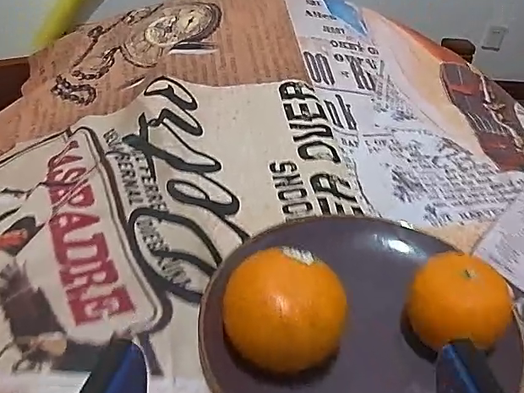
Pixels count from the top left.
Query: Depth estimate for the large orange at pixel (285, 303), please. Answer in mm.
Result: I'd say 255 millimetres.
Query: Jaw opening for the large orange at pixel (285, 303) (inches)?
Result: About 2.5 inches, judging by the image.
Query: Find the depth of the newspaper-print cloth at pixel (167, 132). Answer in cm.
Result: Somewhere near 43.6 centimetres.
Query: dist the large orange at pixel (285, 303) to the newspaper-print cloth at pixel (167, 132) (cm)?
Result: ~23.9 centimetres
